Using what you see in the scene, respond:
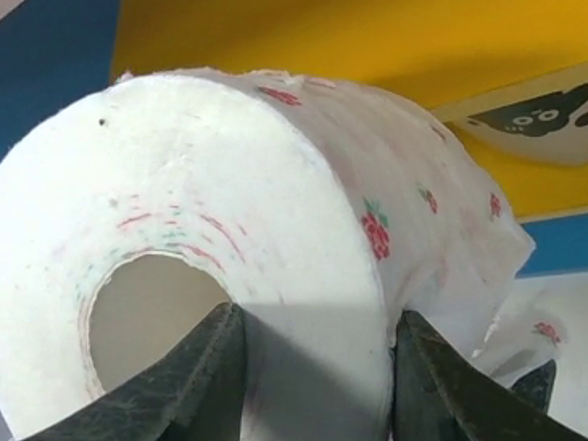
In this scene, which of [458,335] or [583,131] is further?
[583,131]

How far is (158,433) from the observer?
7.9cm

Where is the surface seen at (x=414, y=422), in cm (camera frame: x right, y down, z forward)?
(1.8, 3.0, 10.2)

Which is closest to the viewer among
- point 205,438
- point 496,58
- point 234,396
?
point 205,438

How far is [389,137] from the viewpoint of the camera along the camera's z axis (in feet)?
0.50

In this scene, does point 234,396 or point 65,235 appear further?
point 65,235

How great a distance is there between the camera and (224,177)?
0.432 feet

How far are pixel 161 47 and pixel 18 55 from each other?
0.08m

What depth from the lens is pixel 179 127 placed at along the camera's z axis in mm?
134

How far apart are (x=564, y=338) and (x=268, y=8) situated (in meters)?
0.30

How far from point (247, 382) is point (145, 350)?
2.9 centimetres

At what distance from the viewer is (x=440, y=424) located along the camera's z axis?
84 millimetres

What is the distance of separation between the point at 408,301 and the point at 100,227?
6.3cm

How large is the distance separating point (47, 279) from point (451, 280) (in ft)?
0.29

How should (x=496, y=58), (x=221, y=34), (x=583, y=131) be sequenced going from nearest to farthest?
(x=496, y=58) → (x=583, y=131) → (x=221, y=34)

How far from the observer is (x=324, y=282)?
0.13 metres

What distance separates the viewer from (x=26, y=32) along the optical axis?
38.1cm

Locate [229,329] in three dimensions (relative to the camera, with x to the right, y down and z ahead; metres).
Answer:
(-0.011, 0.019, 0.126)

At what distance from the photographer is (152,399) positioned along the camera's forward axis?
9.2 cm

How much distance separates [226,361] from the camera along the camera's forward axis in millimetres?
116

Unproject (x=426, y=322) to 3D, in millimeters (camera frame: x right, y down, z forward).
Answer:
(25, 19, 130)

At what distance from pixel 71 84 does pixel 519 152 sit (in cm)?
24.2

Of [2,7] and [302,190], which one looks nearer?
[302,190]
